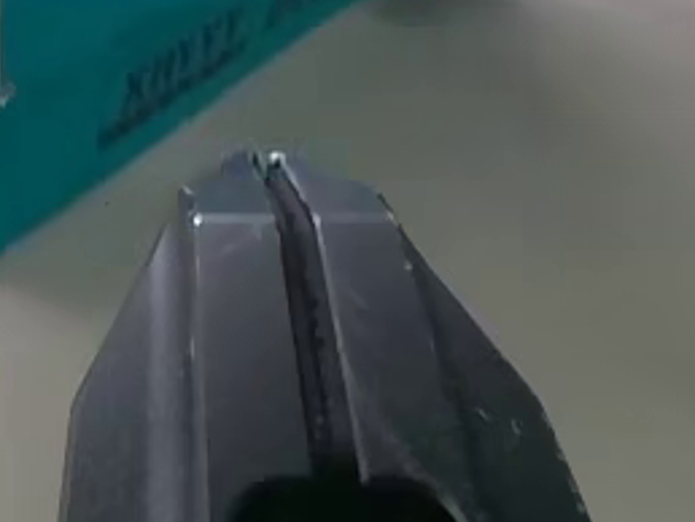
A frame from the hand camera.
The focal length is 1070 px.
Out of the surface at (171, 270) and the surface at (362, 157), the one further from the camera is the surface at (362, 157).
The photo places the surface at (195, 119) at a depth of 247 mm.
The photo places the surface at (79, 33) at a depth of 178 mm.
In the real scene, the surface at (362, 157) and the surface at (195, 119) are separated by 40 mm, point to point.
